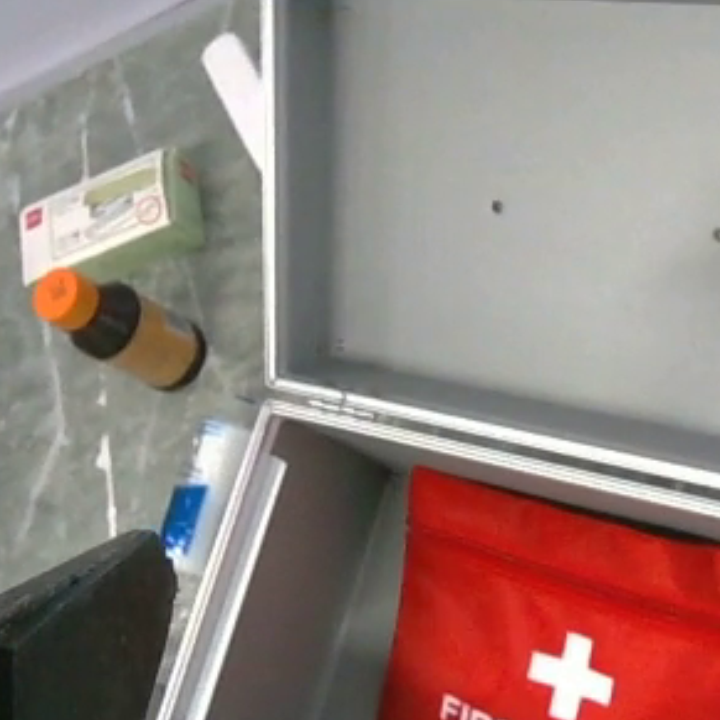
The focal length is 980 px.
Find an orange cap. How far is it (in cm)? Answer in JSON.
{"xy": [63, 298], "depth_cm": 48.6}
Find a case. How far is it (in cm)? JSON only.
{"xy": [624, 241], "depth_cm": 35.5}
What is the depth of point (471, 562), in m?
0.423
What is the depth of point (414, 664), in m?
0.444
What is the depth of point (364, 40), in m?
0.375
